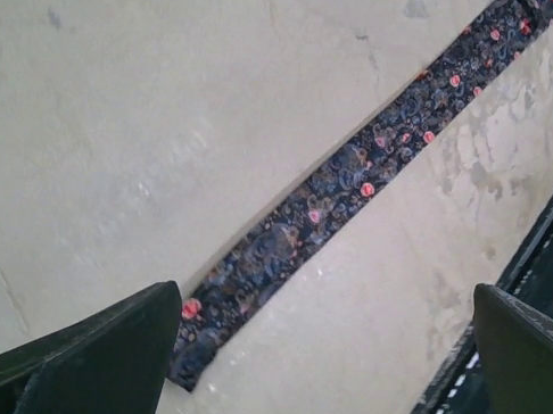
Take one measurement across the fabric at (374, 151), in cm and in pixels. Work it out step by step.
Actual size ≈ 4.8 cm
Endpoints: (356, 134), (396, 173)
Size in pixels = √((396 − 356)² + (173 − 134)²) = 56 px
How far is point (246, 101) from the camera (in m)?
0.35
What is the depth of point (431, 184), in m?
0.44
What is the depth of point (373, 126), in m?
0.40
